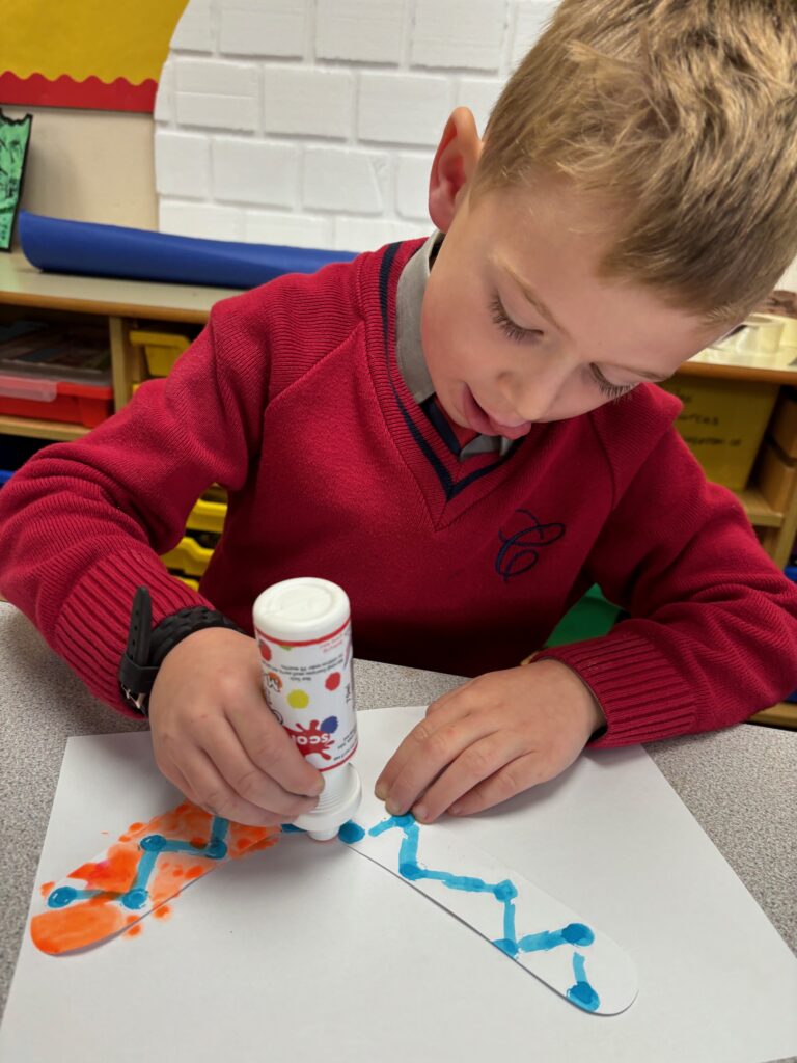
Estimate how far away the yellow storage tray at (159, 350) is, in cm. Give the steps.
Edge pixels: (130, 341), (190, 341)
True size ~ 10.8 cm
Apparent size = 190 - 130 = 60 px
Focal length ~ 760 px
Distance from the camera = focal length * true size / apparent size = 760 * 10.8 / 60 = 136.8 cm
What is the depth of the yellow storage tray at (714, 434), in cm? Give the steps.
Edge pixels: (733, 380), (733, 493)
True size ~ 19.7 cm
Apparent size = 493 - 380 = 113 px
Distance from the camera = focal length * true size / apparent size = 760 * 19.7 / 113 = 132.5 cm
